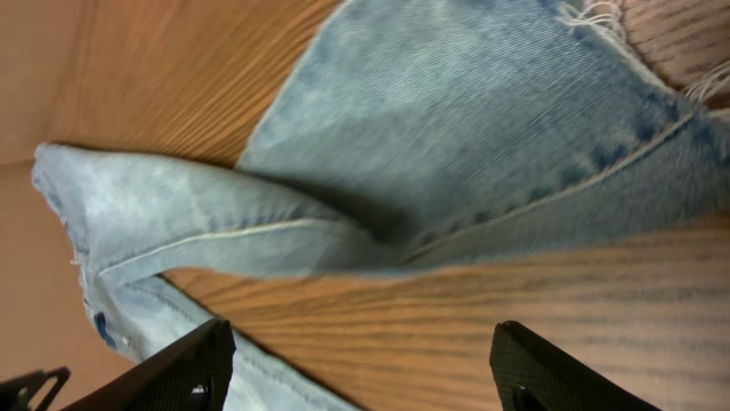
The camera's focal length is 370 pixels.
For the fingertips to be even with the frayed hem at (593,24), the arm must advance 3.7 cm.
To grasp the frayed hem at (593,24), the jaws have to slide right.
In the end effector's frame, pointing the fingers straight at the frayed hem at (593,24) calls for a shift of 6.2 cm right and 7.4 cm up.
